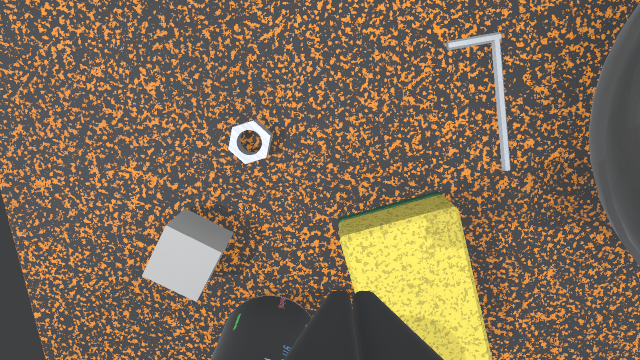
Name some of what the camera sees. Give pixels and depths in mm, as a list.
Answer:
- sponge (419, 271): 208 mm
- nut (238, 146): 220 mm
- hex key (498, 85): 217 mm
- block (187, 254): 210 mm

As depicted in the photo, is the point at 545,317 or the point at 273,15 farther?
the point at 545,317

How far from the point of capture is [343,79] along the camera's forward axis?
22.1cm

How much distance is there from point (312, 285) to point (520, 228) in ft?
0.384

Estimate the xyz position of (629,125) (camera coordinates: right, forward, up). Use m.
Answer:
(0.155, 0.220, 0.027)

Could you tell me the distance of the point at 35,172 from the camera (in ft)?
0.762

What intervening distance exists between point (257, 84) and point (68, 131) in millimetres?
101

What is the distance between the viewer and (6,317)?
24.26 inches

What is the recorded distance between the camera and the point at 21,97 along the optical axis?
0.224m

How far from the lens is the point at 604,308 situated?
0.808ft

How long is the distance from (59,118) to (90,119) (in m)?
0.016

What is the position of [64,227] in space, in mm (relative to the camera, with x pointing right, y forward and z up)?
(-139, 239, -26)

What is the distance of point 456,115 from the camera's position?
0.735 ft

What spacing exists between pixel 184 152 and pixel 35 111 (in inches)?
3.07

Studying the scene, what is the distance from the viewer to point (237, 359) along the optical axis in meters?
0.186

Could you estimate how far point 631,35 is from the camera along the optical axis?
0.162 meters

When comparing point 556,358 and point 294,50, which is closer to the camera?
point 294,50
